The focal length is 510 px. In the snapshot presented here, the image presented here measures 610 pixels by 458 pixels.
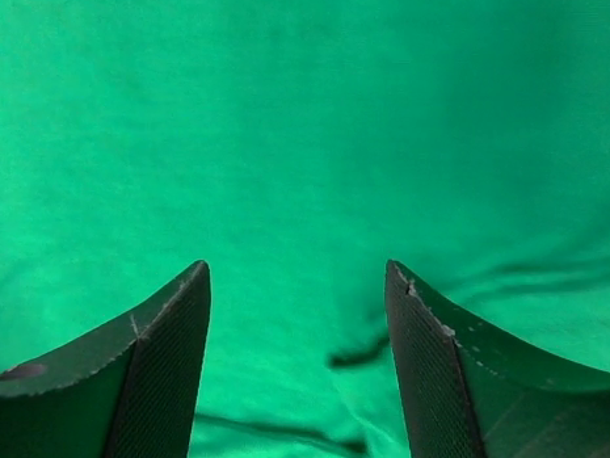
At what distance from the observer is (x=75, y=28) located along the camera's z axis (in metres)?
0.216

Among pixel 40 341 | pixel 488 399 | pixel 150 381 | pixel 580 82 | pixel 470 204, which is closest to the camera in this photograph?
pixel 488 399

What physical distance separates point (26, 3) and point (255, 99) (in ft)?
0.395

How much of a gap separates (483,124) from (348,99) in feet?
0.155

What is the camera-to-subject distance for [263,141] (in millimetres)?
200

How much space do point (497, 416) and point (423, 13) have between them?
13.5 cm

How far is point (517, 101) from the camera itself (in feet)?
0.527

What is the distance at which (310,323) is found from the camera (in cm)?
21.9

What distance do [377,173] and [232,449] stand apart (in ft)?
0.532

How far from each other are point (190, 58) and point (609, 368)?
19.0cm

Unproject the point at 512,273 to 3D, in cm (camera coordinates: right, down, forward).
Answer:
(7.2, 1.5, 17.9)

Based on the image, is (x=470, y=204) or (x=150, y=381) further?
(x=470, y=204)

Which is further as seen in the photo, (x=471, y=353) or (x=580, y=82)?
(x=580, y=82)

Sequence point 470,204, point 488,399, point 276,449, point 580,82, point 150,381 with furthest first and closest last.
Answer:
point 276,449, point 470,204, point 580,82, point 150,381, point 488,399

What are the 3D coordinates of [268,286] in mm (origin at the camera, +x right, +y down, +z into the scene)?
(-16, 25, 222)

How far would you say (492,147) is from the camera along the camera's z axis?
0.168m

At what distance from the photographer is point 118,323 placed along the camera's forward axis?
10.0 centimetres

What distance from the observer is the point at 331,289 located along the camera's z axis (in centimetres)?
21.0

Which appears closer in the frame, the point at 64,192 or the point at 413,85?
the point at 413,85

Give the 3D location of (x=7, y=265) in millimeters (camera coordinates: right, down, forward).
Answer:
(-167, 21, 286)

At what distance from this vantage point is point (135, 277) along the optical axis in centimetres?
25.0

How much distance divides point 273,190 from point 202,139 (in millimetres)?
37

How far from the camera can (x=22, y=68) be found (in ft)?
0.772
